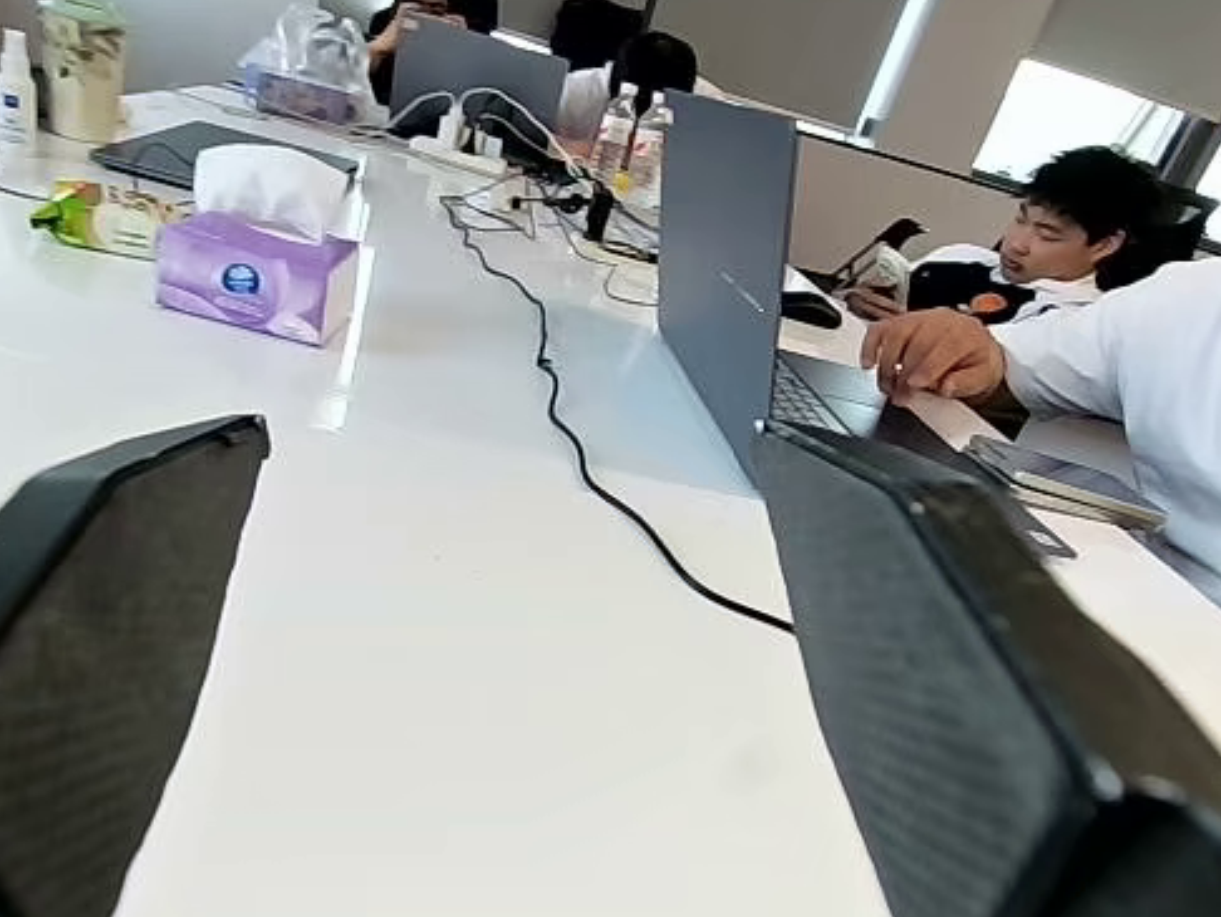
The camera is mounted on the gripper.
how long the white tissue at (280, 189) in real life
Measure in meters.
I'd put the white tissue at (280, 189) at 0.111 meters.
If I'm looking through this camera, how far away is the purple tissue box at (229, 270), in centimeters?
Somewhere near 53.7 centimeters.
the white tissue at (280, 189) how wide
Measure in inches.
2.4 inches
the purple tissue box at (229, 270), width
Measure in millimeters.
It measures about 70 millimeters.
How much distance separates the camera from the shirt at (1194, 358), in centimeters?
The shirt at (1194, 358) sits about 71.8 centimeters away.
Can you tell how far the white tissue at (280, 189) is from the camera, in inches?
Close to 21.9 inches.
